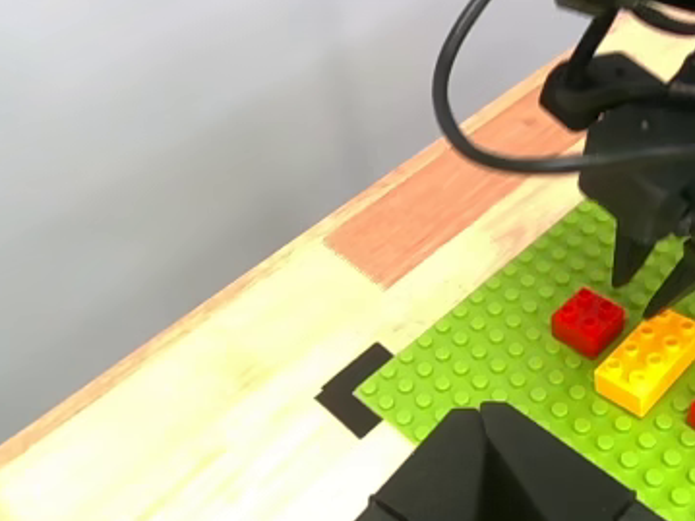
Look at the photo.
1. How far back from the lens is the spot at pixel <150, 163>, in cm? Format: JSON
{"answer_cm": 109.7}
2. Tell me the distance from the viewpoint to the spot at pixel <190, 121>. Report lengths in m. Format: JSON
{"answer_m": 1.106}
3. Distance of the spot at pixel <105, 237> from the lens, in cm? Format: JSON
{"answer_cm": 110.7}
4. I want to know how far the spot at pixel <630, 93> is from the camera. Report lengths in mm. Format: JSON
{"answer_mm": 361}
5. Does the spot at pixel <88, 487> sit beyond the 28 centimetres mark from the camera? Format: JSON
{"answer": true}
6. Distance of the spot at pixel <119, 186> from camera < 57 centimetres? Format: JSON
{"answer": false}
